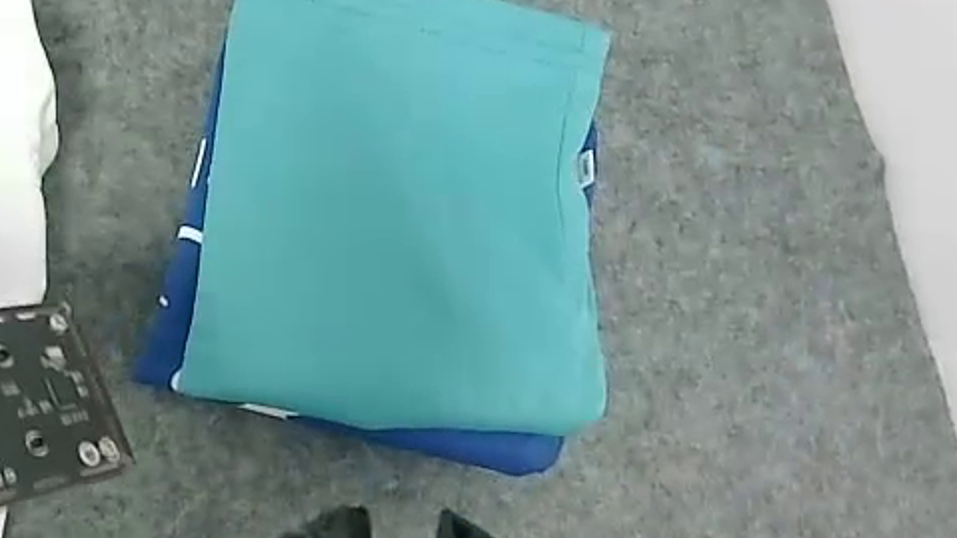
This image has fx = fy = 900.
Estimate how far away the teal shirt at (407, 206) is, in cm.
31.9
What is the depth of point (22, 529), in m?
0.281
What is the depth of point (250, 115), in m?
0.310
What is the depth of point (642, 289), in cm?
40.3
